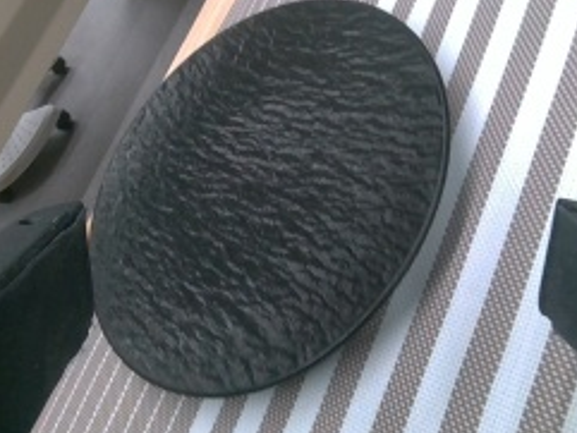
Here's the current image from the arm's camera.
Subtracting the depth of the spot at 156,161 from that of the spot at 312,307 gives -4 inches.
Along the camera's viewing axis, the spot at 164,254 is 11 inches out.
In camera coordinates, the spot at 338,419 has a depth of 8 inches.
